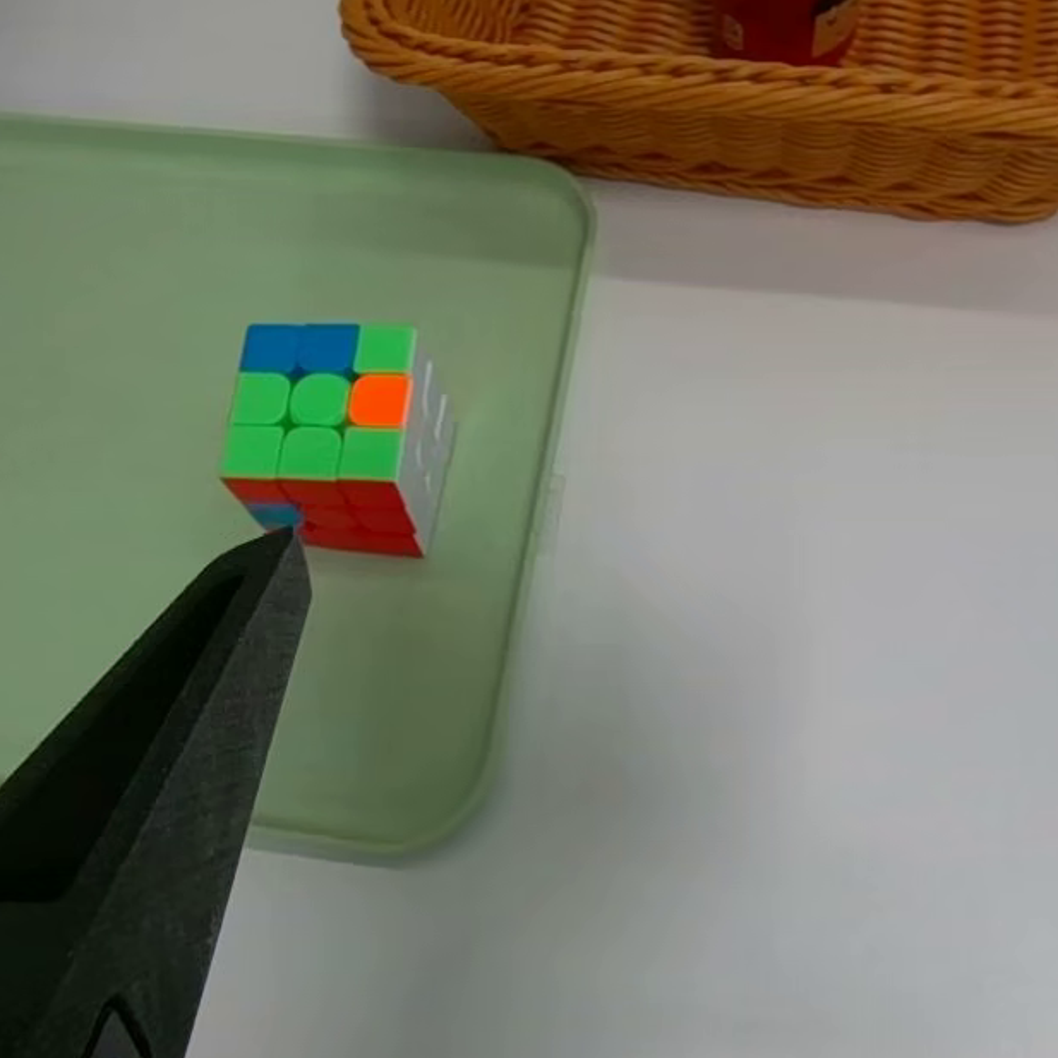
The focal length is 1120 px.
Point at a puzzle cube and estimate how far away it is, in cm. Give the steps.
Pixel: (336, 426)
Opposite edges: (324, 545), (354, 324)
Span in the image = sqrt((354 - 324)^2 + (545 - 324)^2) = 223 px
Physical span: about 7.4 cm
Distance from the camera = focal length * physical span / span in the image = 1120 * 7.4 / 223 = 37.2 cm
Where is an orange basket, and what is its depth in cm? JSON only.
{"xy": [1007, 86], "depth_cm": 33.9}
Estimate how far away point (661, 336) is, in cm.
41.6
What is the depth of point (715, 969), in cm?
33.4
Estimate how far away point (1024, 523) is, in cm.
38.3
